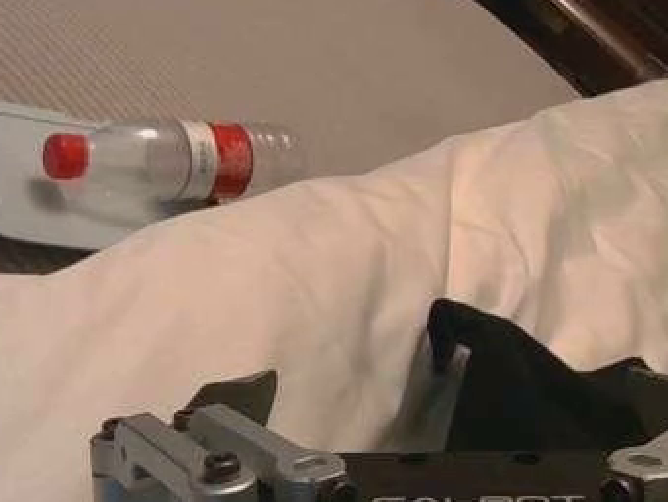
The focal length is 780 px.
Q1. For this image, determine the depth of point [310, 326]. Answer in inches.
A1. 12.7

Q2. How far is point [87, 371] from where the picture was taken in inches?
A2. 10.3

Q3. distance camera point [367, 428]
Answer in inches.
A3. 12.9

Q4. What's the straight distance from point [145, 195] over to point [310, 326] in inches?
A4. 12.1

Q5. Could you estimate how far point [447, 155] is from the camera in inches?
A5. 24.4

